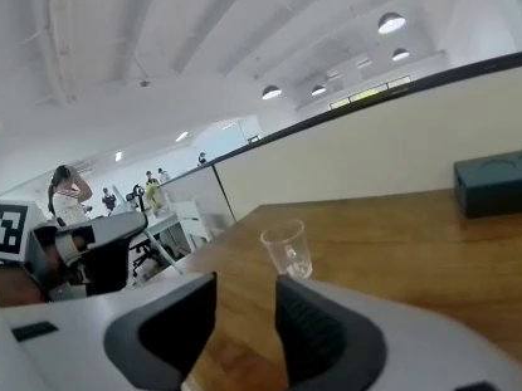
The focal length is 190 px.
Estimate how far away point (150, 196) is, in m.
2.084
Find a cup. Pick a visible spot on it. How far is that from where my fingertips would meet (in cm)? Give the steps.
Where the fingertips would meet: at (236, 268), depth ≈ 10.7 cm
Cup: at (286, 249), depth ≈ 29.9 cm
Forward = object depth - fingertip depth = 29.9 - 10.7 = 19.2 cm
Right of the fingertips ≈ 6.9 cm
Down from the fingertips ≈ 6.4 cm
Straight-line distance = √(forward² + right² + down²) = √(19.2² + 6.9² + 6.4²) = 21.4 cm
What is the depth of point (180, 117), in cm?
441.6
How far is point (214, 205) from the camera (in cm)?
123.7
